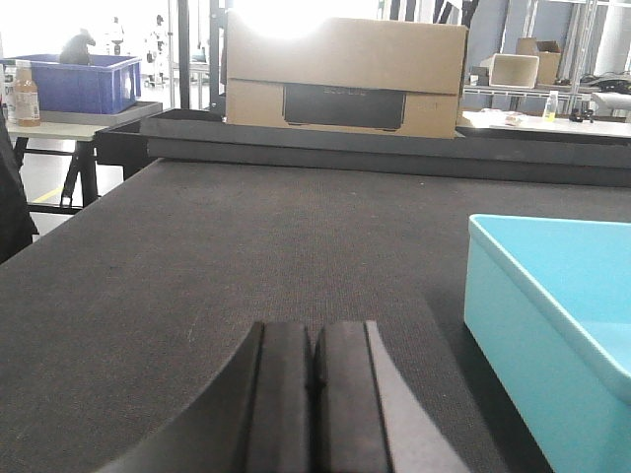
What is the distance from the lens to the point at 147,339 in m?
0.402

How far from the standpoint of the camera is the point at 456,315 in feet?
1.531

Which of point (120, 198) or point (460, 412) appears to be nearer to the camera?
point (460, 412)

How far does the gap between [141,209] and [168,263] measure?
20.3 centimetres

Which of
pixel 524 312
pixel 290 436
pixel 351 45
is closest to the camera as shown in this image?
pixel 290 436

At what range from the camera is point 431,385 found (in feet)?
1.201

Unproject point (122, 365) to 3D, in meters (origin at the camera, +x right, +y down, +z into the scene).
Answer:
(-0.137, 0.112, 0.369)

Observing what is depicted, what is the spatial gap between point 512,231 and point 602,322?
12.9cm

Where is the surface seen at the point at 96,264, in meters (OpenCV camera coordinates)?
(-0.226, 0.053, 0.531)

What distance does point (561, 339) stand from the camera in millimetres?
281

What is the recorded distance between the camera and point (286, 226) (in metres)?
0.674

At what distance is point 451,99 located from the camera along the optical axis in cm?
98.5

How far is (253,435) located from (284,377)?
14 millimetres

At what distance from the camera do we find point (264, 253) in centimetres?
58.1

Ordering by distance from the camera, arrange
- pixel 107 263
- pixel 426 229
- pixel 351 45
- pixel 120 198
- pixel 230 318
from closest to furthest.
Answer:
pixel 230 318 < pixel 107 263 < pixel 426 229 < pixel 120 198 < pixel 351 45

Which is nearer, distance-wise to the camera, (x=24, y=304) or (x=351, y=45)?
(x=24, y=304)

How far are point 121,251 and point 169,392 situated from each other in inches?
10.45

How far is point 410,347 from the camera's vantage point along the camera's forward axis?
413mm

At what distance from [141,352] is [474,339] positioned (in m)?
0.280

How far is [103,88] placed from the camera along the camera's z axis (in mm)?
1427

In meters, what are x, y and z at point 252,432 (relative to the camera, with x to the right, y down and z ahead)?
(-0.008, 0.032, 0.074)

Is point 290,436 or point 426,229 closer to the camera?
point 290,436

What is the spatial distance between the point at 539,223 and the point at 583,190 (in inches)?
24.03
